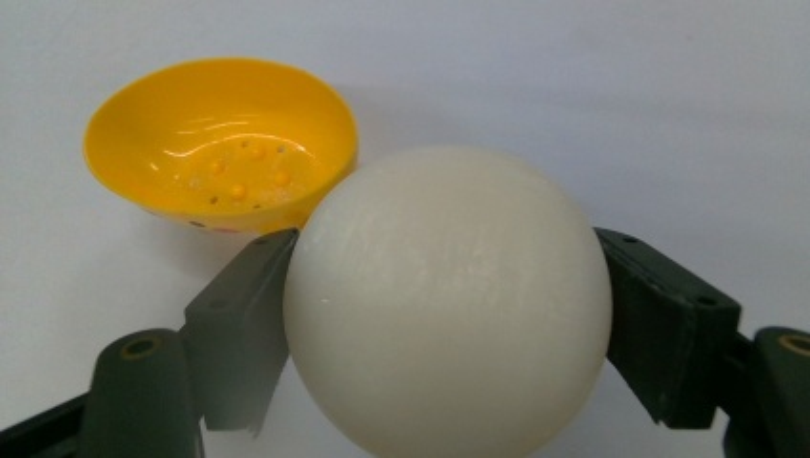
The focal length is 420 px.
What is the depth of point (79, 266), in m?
0.222
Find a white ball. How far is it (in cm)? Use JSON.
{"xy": [447, 298], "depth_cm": 7.1}
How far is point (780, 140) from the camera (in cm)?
17.5
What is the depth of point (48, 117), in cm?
28.2
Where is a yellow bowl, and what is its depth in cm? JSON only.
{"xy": [220, 142], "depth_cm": 19.8}
